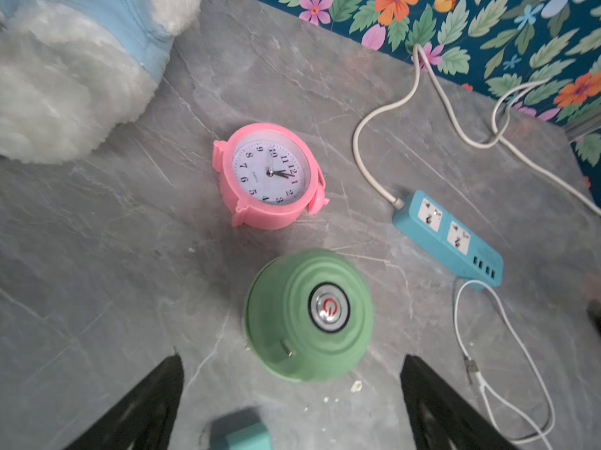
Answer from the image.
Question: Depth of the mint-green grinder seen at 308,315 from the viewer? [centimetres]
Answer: 14.8 cm

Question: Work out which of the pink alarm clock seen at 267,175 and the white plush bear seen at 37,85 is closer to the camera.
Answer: the white plush bear

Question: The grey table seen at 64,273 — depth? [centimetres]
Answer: 20.6 cm

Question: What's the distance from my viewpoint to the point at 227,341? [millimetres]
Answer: 229 mm

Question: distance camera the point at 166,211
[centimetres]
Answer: 25.0 cm

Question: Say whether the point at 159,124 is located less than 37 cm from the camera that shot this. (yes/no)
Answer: yes

